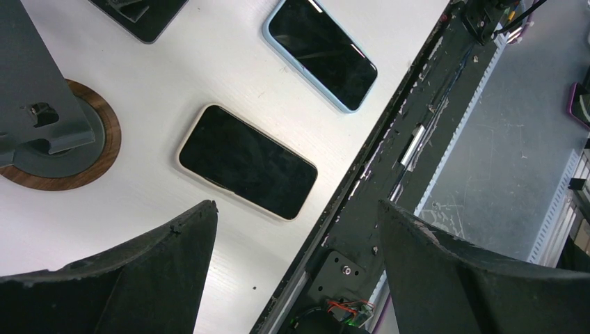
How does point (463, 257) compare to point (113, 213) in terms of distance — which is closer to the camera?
point (463, 257)

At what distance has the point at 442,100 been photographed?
46.0 cm

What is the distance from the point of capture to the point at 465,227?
1.659 ft

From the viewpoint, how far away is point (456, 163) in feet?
1.591

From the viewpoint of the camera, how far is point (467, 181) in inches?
19.70

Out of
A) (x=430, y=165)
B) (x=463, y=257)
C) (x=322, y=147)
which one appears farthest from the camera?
(x=430, y=165)

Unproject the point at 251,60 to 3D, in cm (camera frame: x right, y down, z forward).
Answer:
(-5.2, -11.6, 32.2)

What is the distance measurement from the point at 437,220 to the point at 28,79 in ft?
1.631

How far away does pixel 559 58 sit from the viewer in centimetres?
61.4

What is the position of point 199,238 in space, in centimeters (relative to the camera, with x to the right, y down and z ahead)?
(-4.0, 2.8, 12.1)

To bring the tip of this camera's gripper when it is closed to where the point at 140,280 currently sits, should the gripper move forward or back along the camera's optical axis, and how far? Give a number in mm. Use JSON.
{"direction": "back", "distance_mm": 73}

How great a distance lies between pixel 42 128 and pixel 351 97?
30.1 centimetres

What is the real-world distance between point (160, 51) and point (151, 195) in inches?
5.34

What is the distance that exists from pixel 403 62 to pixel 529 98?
0.330 meters

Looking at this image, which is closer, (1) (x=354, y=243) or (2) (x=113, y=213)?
(2) (x=113, y=213)

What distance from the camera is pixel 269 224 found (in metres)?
0.344

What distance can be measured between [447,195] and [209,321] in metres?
0.389

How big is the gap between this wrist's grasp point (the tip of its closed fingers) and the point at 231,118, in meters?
0.182

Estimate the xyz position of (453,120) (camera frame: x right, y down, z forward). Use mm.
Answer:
(244, -75, 475)

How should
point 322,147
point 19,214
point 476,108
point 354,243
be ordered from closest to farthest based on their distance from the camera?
point 19,214
point 322,147
point 354,243
point 476,108

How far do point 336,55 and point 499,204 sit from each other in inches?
16.72

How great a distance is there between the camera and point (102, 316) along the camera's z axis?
63mm

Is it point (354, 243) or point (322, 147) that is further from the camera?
point (354, 243)

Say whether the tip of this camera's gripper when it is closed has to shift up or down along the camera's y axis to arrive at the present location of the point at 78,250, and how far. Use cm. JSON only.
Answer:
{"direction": "down", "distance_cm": 5.4}

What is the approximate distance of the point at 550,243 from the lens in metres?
0.649

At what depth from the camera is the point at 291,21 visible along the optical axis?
1.085 ft

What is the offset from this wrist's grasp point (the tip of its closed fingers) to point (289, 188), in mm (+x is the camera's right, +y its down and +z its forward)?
(-9, 5, 190)
